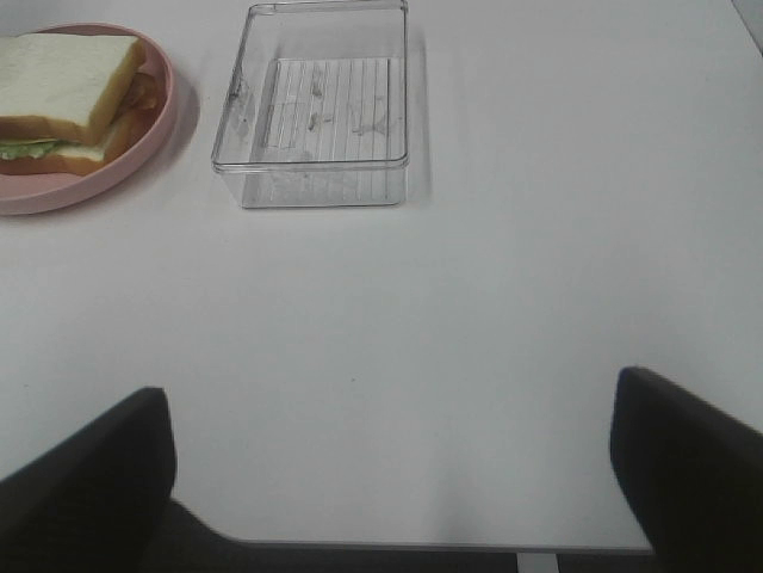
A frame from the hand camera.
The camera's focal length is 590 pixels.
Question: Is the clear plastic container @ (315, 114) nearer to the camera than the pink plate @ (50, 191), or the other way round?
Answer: The pink plate is nearer.

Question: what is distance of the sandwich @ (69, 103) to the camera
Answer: About 44.8 cm.

